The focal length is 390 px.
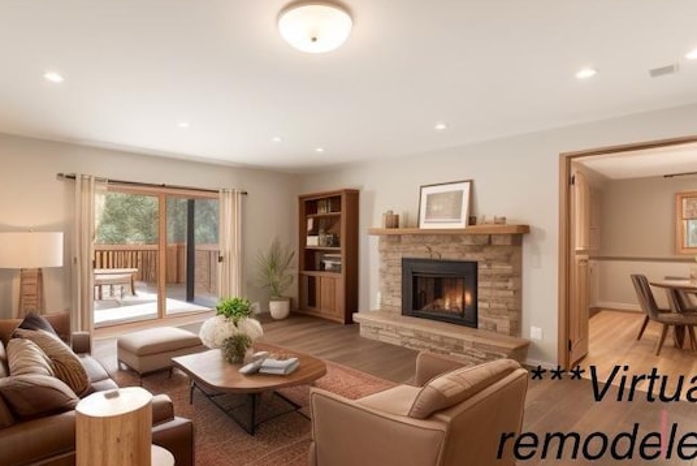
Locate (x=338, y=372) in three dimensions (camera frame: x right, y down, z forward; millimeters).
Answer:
(-86, 1379, 3849)

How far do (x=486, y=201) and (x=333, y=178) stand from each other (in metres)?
2.85

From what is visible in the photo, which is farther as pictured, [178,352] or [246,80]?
[178,352]

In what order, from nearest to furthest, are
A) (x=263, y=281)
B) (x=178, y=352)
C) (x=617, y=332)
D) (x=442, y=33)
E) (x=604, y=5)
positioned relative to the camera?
(x=604, y=5) → (x=442, y=33) → (x=178, y=352) → (x=617, y=332) → (x=263, y=281)

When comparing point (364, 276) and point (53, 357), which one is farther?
point (364, 276)

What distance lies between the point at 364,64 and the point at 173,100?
5.80 ft

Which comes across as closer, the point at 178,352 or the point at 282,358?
the point at 282,358

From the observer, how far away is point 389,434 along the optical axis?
1.55 m

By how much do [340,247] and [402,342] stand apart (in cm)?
207

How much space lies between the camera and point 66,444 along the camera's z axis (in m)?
1.70

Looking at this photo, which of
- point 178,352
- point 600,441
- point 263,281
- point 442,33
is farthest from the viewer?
point 263,281

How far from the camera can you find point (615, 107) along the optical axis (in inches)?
126

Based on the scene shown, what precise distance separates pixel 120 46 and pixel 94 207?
322 cm

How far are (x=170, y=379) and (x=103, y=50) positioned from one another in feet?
9.20

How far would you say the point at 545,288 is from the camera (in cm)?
391

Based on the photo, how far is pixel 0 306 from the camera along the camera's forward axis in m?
4.43

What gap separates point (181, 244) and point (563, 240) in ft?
16.9

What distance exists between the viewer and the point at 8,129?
14.2 feet

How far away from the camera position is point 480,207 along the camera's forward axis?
451 cm

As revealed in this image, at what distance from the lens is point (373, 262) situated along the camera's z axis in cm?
588

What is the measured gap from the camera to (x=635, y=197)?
273 inches

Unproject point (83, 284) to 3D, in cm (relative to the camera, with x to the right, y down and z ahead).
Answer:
(-317, 62, 488)

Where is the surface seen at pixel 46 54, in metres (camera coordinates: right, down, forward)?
(-1.89, -1.13, 2.56)
